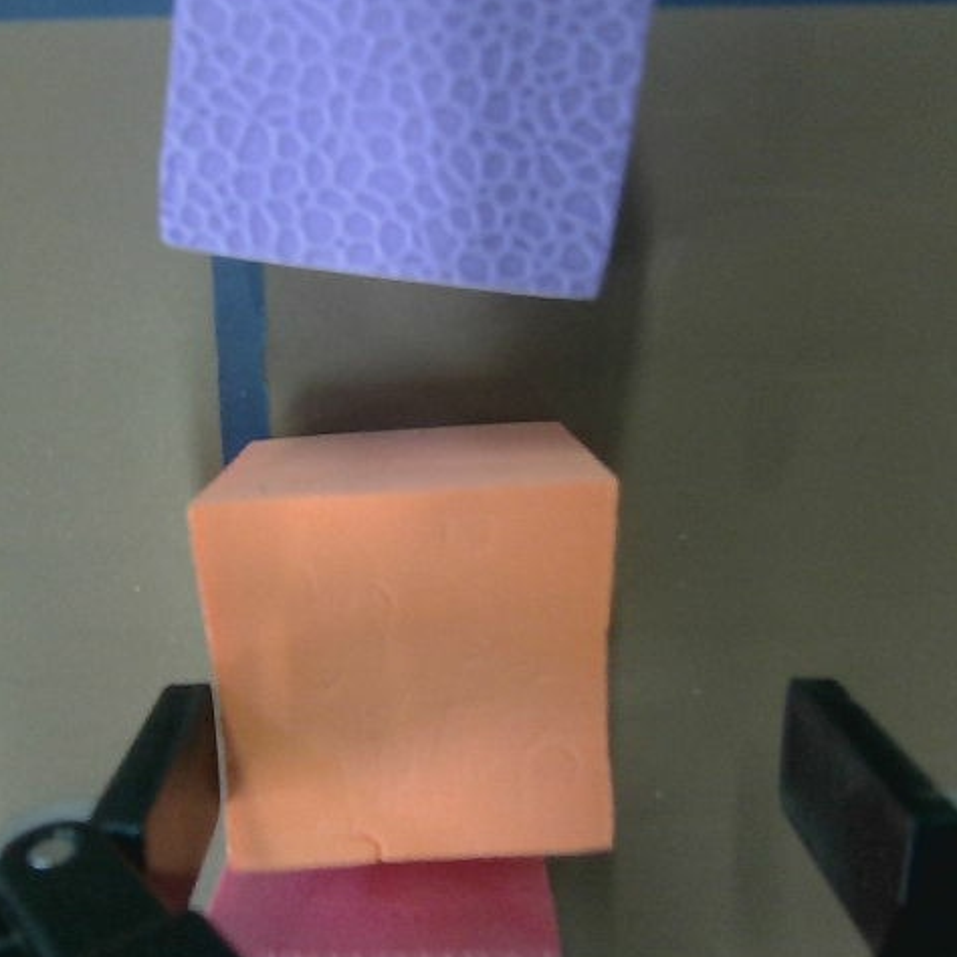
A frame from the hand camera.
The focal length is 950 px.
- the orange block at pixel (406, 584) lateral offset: 1.4 cm left
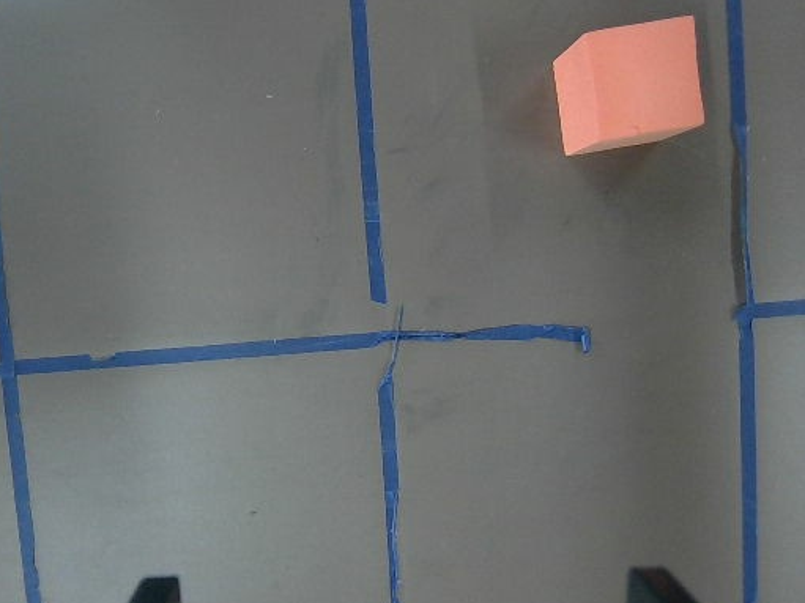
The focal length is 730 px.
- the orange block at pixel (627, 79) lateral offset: 14.3 cm right
